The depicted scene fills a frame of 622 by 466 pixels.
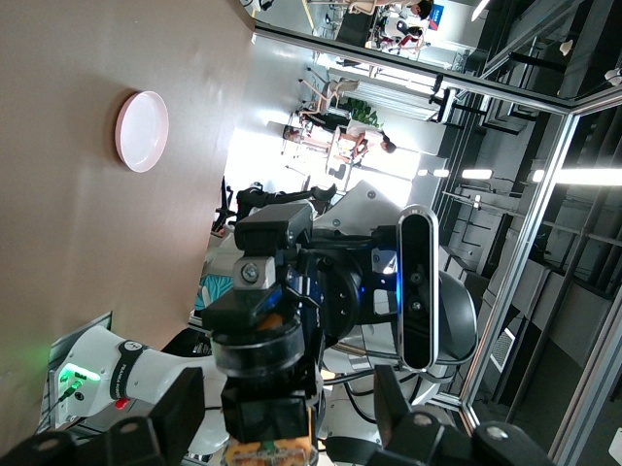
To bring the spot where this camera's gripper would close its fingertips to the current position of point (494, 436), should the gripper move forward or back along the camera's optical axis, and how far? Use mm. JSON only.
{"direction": "back", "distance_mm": 65}

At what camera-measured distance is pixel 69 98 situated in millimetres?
647

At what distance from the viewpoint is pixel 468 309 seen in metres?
0.354

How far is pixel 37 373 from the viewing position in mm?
755

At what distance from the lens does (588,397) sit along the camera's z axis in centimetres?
86.3

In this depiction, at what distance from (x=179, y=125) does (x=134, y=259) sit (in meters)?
0.389

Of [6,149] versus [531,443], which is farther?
[6,149]

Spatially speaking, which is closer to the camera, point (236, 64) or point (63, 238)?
point (63, 238)

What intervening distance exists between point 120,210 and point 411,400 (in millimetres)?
754

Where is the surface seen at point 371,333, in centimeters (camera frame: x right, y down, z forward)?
(4.9, 8.2, 31.9)

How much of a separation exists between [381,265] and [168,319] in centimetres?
123.7

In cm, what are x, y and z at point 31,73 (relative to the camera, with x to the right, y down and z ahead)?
(-42.8, -24.8, 56.5)

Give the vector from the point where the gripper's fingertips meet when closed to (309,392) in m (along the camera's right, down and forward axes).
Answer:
(0.008, 0.027, 0.050)

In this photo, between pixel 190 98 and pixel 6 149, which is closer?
pixel 6 149

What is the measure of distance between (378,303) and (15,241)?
636mm

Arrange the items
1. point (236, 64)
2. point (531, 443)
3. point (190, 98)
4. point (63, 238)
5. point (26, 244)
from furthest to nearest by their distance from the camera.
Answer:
point (236, 64) → point (190, 98) → point (63, 238) → point (26, 244) → point (531, 443)

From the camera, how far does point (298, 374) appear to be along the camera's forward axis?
219mm

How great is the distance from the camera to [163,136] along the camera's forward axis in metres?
0.956

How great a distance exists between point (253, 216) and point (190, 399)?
0.130 m

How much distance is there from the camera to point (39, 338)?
735 mm

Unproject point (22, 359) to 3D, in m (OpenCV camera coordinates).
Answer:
(-0.551, 0.232, 0.707)

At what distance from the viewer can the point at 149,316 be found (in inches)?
46.87

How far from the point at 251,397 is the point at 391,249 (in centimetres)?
14.9

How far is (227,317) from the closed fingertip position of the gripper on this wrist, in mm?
54

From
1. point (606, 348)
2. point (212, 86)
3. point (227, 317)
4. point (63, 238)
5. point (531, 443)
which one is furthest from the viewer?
point (212, 86)

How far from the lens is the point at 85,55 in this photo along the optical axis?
65.5 centimetres

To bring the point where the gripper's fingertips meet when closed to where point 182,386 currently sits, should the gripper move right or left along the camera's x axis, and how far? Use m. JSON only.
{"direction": "left", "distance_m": 0.038}
